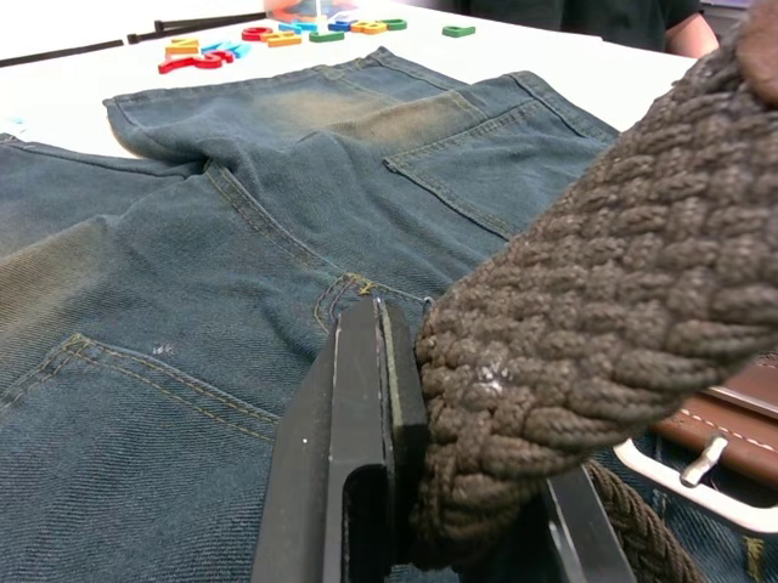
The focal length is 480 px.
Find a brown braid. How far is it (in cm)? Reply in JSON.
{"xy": [582, 305], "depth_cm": 5.5}
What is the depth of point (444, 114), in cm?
36.4
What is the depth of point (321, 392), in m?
0.067
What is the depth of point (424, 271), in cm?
22.2
